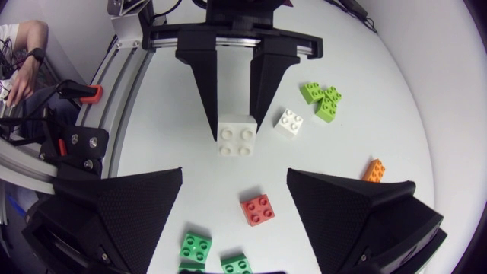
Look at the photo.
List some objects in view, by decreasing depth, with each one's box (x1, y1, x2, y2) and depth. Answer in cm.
1. lime green toy brick: [324, 86, 342, 103], 27.3 cm
2. lime green toy brick: [300, 83, 325, 104], 26.7 cm
3. green toy brick: [315, 97, 336, 123], 25.7 cm
4. orange toy brick: [361, 159, 385, 183], 22.8 cm
5. orange toy brick: [240, 194, 275, 227], 18.6 cm
6. green toy brick: [180, 232, 212, 263], 15.8 cm
7. green toy brick: [221, 254, 252, 274], 15.4 cm
8. green toy brick: [179, 263, 205, 273], 14.9 cm

